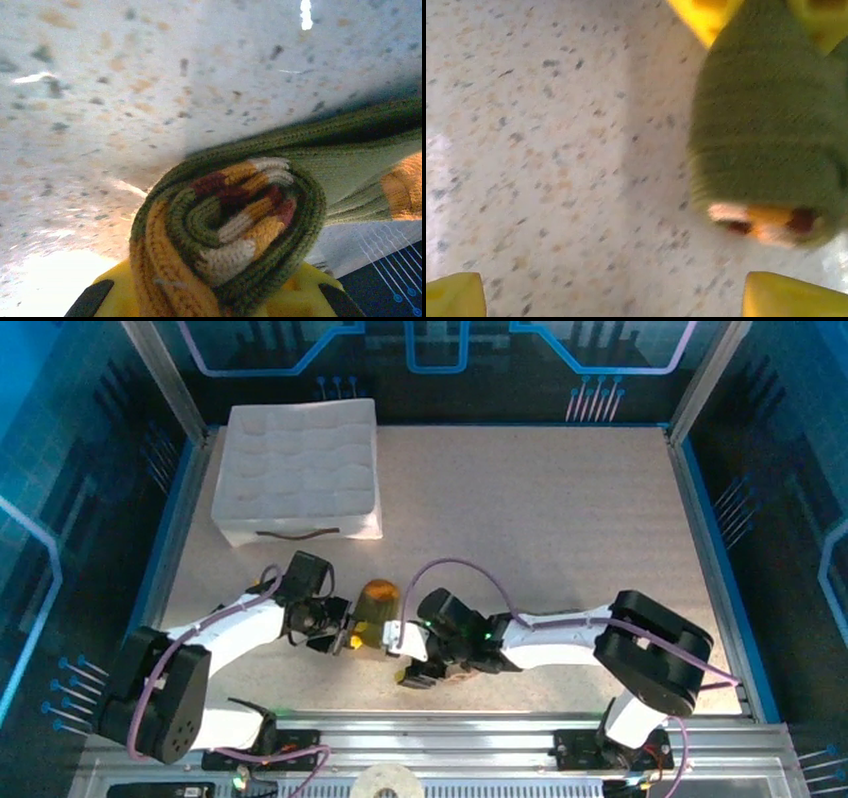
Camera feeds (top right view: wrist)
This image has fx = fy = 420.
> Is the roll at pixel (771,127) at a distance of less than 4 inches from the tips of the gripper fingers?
yes
